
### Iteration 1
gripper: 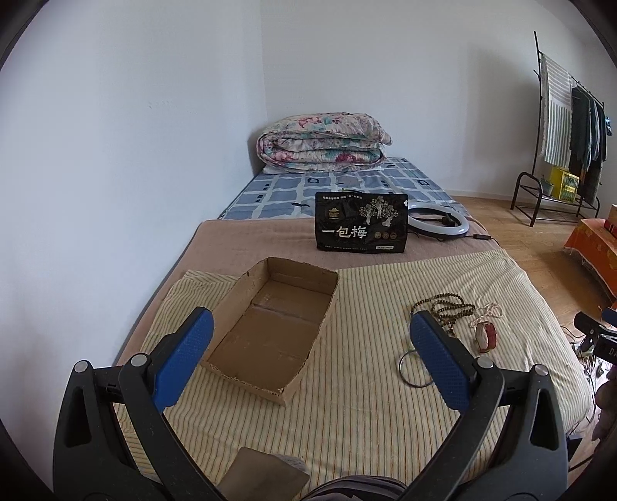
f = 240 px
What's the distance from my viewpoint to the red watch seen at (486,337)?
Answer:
Roughly 29.8 centimeters.
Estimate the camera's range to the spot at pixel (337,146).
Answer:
Roughly 121.8 centimeters.
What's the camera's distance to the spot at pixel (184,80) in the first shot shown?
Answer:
Roughly 53.0 centimeters.

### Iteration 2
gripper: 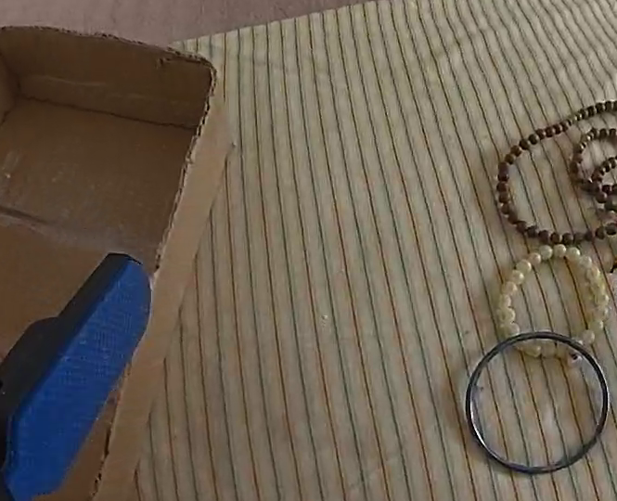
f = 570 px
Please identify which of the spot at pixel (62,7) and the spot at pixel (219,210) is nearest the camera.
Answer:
The spot at pixel (219,210).
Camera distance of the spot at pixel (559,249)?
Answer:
Roughly 27.9 centimeters.
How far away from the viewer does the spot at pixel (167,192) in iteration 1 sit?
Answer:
Roughly 55.8 centimeters.
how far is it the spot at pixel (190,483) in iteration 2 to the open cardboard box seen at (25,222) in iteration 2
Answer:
Roughly 16.7 centimeters.

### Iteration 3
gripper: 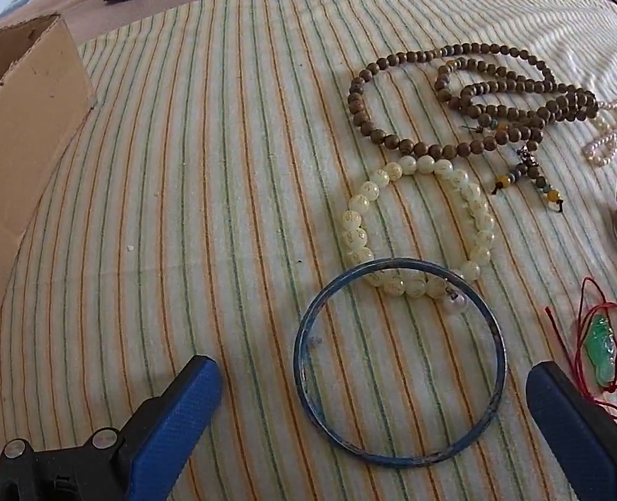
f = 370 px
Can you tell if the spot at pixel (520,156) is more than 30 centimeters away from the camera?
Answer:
Nope.
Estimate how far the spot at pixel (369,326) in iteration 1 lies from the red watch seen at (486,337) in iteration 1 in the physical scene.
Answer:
Roughly 21.7 centimeters.
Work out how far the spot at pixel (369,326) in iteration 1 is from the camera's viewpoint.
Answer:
Roughly 40.2 centimeters.
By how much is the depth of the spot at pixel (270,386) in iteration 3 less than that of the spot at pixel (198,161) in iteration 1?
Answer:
59.6 centimeters.
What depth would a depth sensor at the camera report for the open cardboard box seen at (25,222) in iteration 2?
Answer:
Roughly 30.1 centimeters.
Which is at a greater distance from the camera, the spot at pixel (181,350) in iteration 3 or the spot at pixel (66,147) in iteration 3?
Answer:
The spot at pixel (66,147) in iteration 3.
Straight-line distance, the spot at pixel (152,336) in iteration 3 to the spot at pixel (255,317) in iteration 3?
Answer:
Roughly 3.9 centimeters.
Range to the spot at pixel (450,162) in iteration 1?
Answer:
Roughly 162.9 centimeters.
